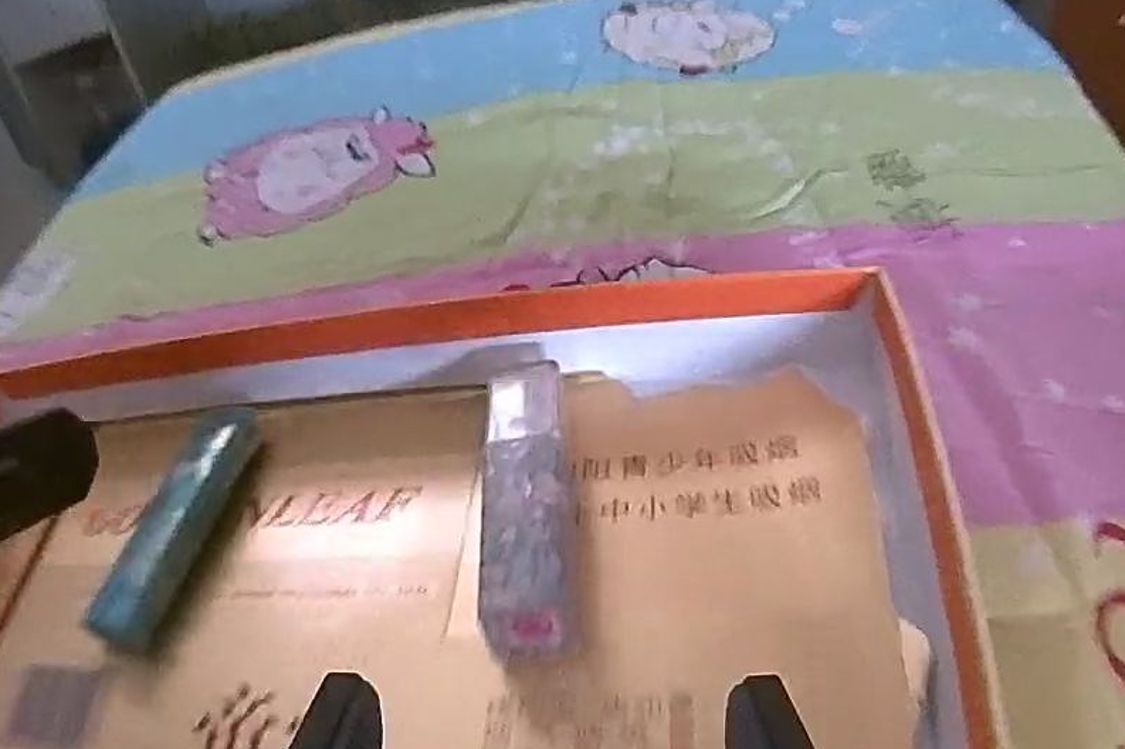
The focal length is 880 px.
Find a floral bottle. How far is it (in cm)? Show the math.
Location: (528, 526)
Opposite edges: (479, 513), (576, 511)
Span in pixels = sqrt((576 - 479)^2 + (513 - 511)^2) = 97 px
Real span ≈ 2.2 cm
Depth = focal length * real span / span in pixels = 880 * 2.2 / 97 = 20.0 cm
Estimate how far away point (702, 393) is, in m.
0.235
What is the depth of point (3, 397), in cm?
27.1
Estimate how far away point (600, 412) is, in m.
0.238
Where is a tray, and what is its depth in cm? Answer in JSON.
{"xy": [925, 477], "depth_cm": 18.2}
